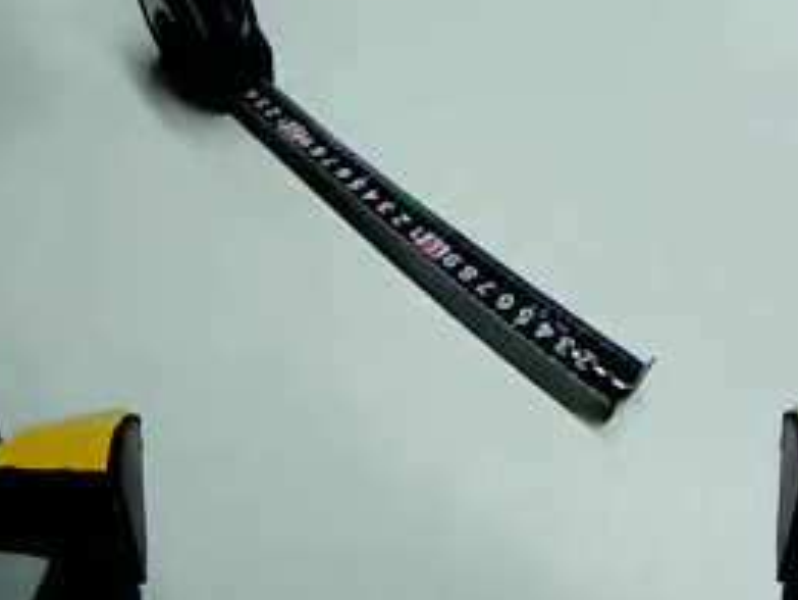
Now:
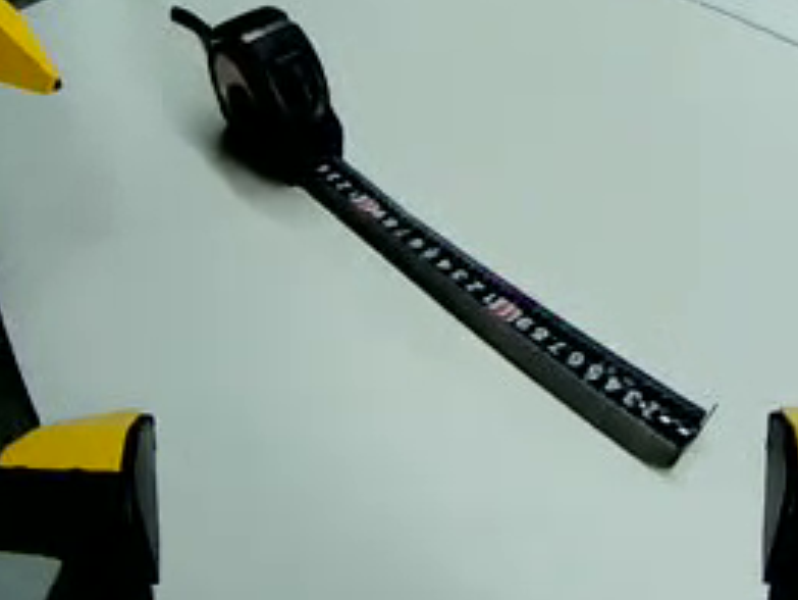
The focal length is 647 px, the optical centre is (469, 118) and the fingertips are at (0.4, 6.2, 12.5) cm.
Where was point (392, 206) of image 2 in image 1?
[320, 133]
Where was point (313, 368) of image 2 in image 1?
[235, 311]
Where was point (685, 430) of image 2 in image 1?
[620, 383]
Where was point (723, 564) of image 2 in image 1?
[660, 530]
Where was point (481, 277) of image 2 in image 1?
[408, 209]
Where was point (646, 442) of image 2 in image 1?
[578, 394]
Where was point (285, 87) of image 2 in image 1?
[206, 11]
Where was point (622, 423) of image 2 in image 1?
[553, 374]
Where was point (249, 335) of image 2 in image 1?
[173, 275]
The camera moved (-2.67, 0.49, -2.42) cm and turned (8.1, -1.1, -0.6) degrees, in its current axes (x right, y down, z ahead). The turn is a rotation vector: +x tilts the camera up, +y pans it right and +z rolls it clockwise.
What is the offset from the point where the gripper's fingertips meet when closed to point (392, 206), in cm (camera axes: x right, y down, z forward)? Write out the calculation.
Same point in image 1: (320, 133)
Lens distortion: small
Without the rotation = (320, 133) rotated by (-8.1, 1.1, 0.6) degrees = (331, 224)
Disparity in x = 331 - 392 = -61 px
Pixels from centre = 331 - 469 = -138 px
Depth = (focal length × move right - pixels from centre × move ahead) / disparity = (647 × (-2.67) - (-138) × (-2.42)) / (-61) = (-1727.49 - 333.96) / (-61) = -2061.45 / (-61) = 33.8 cm
Right of the camera = (x - centre x) × depth / focal length = (392 - 469) × 33.8 / 647 = -4.0 cm
Down from the camera = (y - centre y) × depth / focal length = (206 - 118) × 33.8 / 647 = 4.6 cm
Offset = (right, down, depth) - fingertips = (-4.0, 4.6, 33.8) - (0.4, 6.2, 12.5) = (-4.4, -1.6, 21.3) cm
Would closing now pinch that exact spot? no
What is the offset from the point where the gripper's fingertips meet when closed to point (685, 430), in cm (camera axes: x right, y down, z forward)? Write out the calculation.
Same point in image 1: (620, 383)
Lens distortion: too large to triangulate
Depth ≈ 22.9 cm
Right of the camera ≈ 8.7 cm
Down from the camera ≈ 12.6 cm
Offset = (right, down, depth) - fingertips = (8.7, 12.6, 22.9) - (0.4, 6.2, 12.5) = (8.3, 6.4, 10.4) cm
Would closing now pinch that exact spot? no
